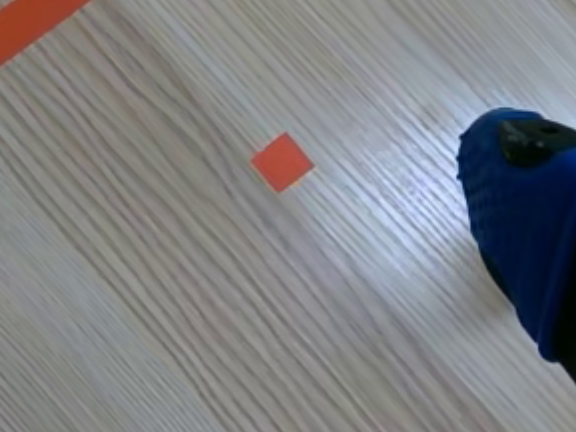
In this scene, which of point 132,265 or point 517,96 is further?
point 517,96

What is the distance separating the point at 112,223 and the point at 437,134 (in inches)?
5.71

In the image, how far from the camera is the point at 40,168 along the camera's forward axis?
314 millimetres

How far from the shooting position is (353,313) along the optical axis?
328 millimetres

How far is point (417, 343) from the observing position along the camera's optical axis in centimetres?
33.0

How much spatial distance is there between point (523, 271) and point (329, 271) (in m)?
0.221

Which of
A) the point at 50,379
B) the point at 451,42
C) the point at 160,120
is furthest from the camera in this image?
the point at 451,42

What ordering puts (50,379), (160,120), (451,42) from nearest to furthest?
1. (50,379)
2. (160,120)
3. (451,42)

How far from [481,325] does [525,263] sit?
23.7 centimetres

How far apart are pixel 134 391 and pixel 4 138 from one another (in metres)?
0.113

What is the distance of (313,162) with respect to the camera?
13.14 inches

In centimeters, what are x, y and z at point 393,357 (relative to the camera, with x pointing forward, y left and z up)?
(32.8, -4.3, -5.7)

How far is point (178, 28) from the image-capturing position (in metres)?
0.331

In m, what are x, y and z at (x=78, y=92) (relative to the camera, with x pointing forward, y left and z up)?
(0.321, 0.087, 0.052)

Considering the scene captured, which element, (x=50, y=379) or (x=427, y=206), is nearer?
(x=50, y=379)

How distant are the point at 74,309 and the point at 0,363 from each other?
0.109 feet

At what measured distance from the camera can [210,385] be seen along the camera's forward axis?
0.314m

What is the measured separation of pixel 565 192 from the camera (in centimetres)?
9.7

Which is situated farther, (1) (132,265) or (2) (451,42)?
(2) (451,42)

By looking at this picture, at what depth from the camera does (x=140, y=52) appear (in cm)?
32.7

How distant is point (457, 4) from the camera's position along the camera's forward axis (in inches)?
13.97

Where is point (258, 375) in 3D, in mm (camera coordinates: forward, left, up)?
(318, 12, -62)

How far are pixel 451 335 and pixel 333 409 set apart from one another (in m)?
0.058
